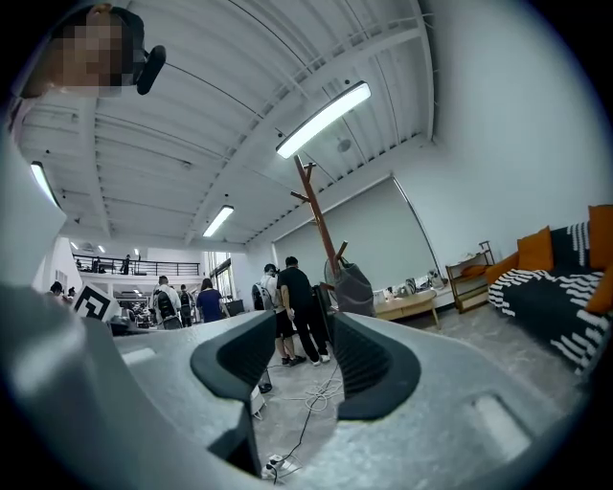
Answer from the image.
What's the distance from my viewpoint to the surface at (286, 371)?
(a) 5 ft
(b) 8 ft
(a) 5 ft

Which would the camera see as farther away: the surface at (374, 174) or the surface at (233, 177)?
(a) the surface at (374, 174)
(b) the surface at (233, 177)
(a) the surface at (374, 174)

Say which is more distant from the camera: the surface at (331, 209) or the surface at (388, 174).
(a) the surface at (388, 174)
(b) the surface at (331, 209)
(b) the surface at (331, 209)

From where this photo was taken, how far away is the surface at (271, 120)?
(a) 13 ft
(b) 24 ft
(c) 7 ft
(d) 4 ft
(d) 4 ft

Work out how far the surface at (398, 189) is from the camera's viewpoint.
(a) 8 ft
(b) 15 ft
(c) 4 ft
(a) 8 ft

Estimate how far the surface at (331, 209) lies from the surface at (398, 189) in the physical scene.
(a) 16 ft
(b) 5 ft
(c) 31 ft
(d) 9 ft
(b) 5 ft

